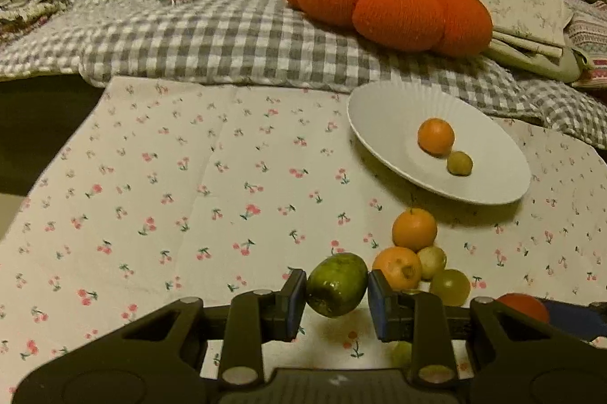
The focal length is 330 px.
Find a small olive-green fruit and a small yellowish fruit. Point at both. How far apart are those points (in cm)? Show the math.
Small olive-green fruit: at (459, 162), depth ≈ 33.6 cm
Small yellowish fruit: at (432, 262), depth ≈ 23.9 cm
Difference across the image ≈ 10.3 cm
Depth difference = 33.6 - 23.9 = 9.7 cm
Distance = √(difference across the image² + depth difference²) = √(10.3² + 9.7²) = 14.1 cm
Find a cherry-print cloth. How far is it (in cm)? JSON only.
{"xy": [184, 188], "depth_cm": 27.3}
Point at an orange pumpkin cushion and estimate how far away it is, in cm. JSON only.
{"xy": [385, 6], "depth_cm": 38.6}
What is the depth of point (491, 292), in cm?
24.9
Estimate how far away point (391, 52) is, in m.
0.46
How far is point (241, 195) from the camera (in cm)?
28.1
